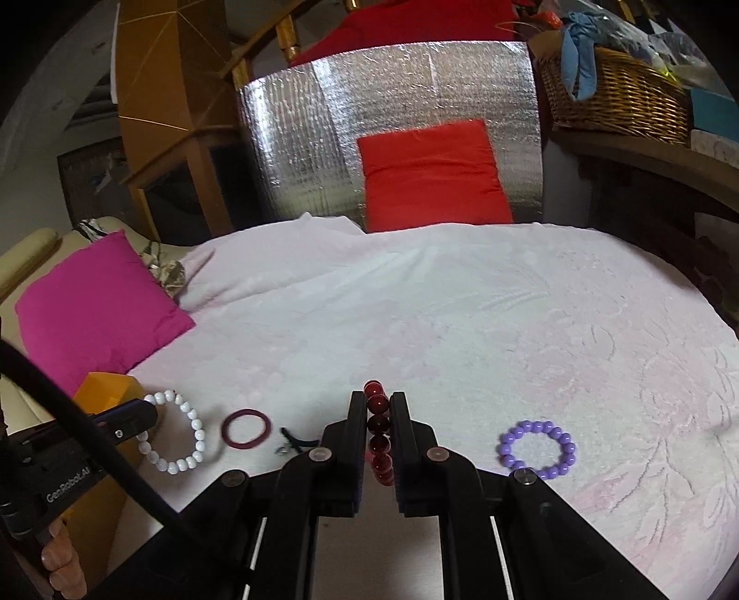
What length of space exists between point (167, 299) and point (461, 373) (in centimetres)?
57.3

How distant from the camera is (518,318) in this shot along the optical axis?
0.980 feet

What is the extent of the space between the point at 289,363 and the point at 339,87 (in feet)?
2.91

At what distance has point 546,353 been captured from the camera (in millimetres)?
248

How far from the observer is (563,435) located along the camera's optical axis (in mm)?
170

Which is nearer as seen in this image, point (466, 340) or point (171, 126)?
point (466, 340)

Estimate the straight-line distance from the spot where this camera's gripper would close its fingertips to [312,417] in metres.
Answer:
0.14

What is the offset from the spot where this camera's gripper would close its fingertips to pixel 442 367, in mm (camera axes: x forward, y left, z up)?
(137, -64, -4)

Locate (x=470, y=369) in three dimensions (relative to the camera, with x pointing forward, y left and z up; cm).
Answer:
(25.6, -9.1, -4.1)

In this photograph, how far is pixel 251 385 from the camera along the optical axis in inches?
11.87

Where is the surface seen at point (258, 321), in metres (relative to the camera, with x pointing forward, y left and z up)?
(0.425, 0.183, 0.008)

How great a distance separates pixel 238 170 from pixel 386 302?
2.794 ft

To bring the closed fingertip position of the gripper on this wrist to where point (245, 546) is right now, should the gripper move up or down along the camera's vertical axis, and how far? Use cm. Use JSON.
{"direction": "down", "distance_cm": 1.9}

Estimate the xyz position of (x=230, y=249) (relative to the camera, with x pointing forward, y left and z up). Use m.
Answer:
(0.584, 0.334, 0.179)

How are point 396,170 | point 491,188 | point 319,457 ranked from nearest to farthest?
point 319,457
point 491,188
point 396,170

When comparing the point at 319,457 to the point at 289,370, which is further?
the point at 289,370

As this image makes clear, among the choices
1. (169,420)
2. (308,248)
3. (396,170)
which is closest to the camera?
(169,420)

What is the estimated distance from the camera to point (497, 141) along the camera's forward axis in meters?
0.71

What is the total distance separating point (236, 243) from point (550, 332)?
2.133ft

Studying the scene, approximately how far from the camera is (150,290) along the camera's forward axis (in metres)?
0.45

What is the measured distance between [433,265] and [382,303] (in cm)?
13.1

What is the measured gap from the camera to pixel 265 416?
0.859ft

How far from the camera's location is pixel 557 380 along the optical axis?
218 millimetres

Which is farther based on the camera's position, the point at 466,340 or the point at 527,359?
the point at 466,340

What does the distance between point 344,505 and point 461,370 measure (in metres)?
0.21

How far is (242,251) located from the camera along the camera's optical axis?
57.6cm

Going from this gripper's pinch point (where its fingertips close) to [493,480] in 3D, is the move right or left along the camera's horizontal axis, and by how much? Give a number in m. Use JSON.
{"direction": "right", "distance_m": 0.033}
